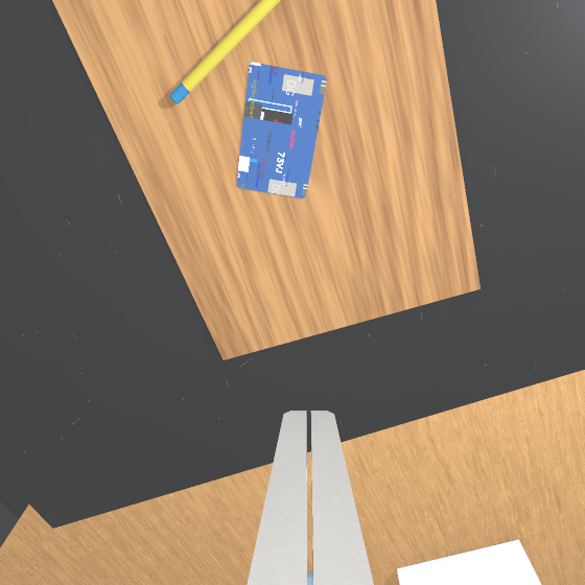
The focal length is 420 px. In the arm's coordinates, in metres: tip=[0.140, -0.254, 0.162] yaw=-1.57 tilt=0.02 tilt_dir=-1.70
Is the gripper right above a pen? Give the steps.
Pen: at (223, 49)
Going straight down, the gripper lands at: (300, 198)
Error right in the picture ≈ -0.050 m
Error up in the picture ≈ 0.100 m
Picture right, in the arm's axes = (cos(yaw), sin(yaw)) = (cos(-1.57), sin(-1.57)) = (0.001, -1.000)
Picture up, in the arm's axes = (-sin(yaw), cos(yaw)) = (1.000, 0.001)
Move = error right × picture right + error up × picture up = -0.050 × (0.001, -1.000) + 0.100 × (1.000, 0.001) = (0.100, 0.050) m
Target = tip + move = (0.140, -0.254) + (0.100, 0.050) = (0.240, -0.204) m
Distance to move = √(0.100² + 0.050²) = 0.112 m
Lined up (within 0.02 m)? 0.112 ≥ 0.02, so no
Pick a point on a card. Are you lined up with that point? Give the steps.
Card: at (279, 130)
Going straight down, the gripper lands at: (300, 198)
Error right in the picture ≈ -0.015 m
Error up in the picture ≈ 0.049 m
Picture right, in the arm's axes = (cos(yaw), sin(yaw)) = (cos(-1.57), sin(-1.57)) = (0.001, -1.000)
Picture up, in the arm's axes = (-sin(yaw), cos(yaw)) = (1.000, 0.001)
Move = error right × picture right + error up × picture up = -0.015 × (0.001, -1.000) + 0.049 × (1.000, 0.001) = (0.049, 0.015) m
Target = tip + move = (0.140, -0.254) + (0.049, 0.015) = (0.189, -0.239) m
Distance to move = √(0.049² + 0.015²) = 0.051 m
Lined up (within 0.02 m)? 0.051 ≥ 0.02, so no
